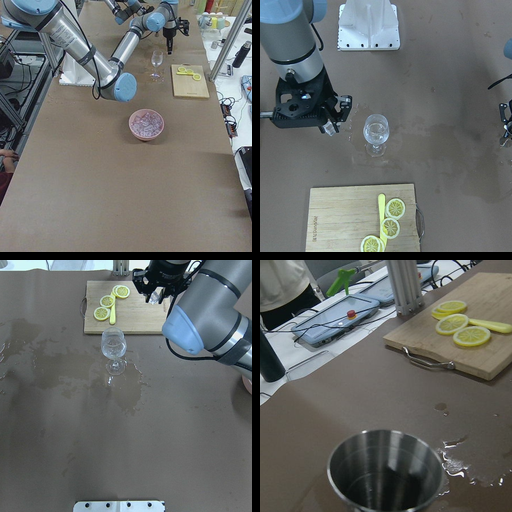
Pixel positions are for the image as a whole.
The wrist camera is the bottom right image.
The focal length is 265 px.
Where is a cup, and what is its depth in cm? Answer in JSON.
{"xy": [385, 473], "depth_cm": 18.7}
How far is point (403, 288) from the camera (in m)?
0.585
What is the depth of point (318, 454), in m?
0.376
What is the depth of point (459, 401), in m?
0.374
